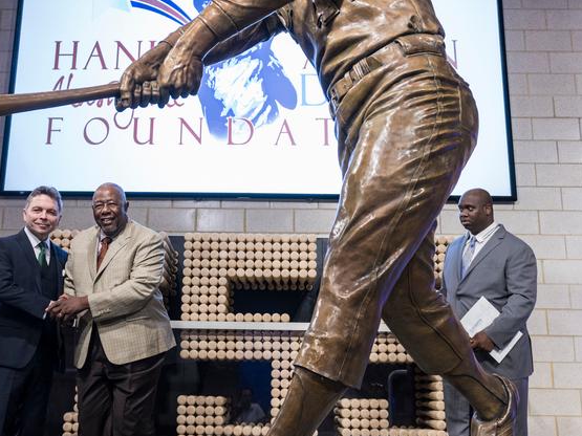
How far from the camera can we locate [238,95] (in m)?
6.49

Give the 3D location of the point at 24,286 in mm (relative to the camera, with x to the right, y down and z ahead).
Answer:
(-1620, 419, 4654)

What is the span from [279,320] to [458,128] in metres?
3.06

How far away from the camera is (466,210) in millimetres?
5108

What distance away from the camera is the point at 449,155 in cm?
228

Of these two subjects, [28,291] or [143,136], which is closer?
[28,291]

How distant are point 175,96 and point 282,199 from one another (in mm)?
4175

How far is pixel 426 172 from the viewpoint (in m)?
2.22

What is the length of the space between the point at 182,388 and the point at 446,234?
2399 millimetres

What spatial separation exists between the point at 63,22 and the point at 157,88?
4882 millimetres

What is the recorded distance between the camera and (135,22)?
660cm

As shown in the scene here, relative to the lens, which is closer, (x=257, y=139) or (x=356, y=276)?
(x=356, y=276)

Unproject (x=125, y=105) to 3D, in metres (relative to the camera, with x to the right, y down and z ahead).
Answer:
(-0.49, -0.33, 2.26)

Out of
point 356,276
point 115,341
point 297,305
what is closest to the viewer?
point 356,276

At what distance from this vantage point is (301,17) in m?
2.56

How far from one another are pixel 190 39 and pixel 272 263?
10.2 ft

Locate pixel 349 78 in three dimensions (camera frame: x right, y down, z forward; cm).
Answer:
(18, -42, 234)

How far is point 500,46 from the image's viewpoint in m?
6.71

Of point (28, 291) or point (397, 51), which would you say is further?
point (28, 291)

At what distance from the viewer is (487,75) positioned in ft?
21.8

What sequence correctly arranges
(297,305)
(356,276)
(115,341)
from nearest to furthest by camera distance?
(356,276), (115,341), (297,305)

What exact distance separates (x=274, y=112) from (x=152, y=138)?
3.41 feet

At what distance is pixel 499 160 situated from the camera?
6.50 m
